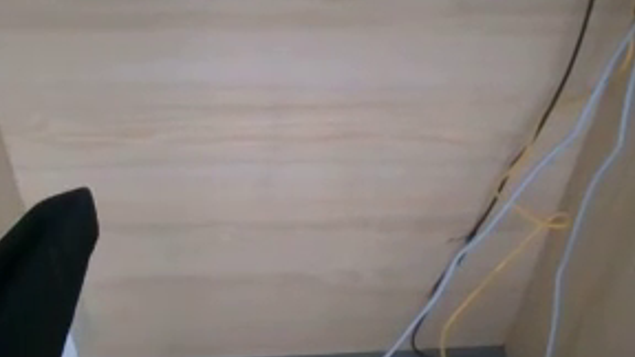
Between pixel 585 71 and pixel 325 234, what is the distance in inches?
14.80

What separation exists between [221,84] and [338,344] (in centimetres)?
51.6

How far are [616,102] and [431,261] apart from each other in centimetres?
33.3

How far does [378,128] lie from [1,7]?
0.410 meters

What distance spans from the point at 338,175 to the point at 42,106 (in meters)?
0.343

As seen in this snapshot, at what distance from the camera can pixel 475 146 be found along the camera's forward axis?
882mm

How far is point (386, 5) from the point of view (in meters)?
0.749

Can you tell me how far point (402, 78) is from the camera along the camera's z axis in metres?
0.809

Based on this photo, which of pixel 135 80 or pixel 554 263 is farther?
pixel 554 263

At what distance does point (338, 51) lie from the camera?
777mm

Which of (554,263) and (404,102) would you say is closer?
(404,102)

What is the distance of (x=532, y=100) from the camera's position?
843mm

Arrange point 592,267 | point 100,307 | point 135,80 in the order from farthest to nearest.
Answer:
1. point 100,307
2. point 592,267
3. point 135,80

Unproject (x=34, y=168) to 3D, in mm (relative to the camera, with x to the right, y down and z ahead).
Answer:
(-322, -9, 835)

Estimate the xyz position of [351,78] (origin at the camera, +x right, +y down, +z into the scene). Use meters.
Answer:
(0.037, -0.105, 0.802)

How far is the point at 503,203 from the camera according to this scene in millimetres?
933

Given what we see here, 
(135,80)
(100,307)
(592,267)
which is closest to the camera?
(135,80)

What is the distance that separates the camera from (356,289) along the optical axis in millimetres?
1045

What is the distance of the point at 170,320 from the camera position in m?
1.052

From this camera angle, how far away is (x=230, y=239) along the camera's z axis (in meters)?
0.949

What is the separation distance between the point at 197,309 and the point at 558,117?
556 mm

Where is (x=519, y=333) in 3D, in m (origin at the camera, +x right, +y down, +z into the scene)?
(0.307, 0.240, 1.094)

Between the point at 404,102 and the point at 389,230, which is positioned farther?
the point at 389,230
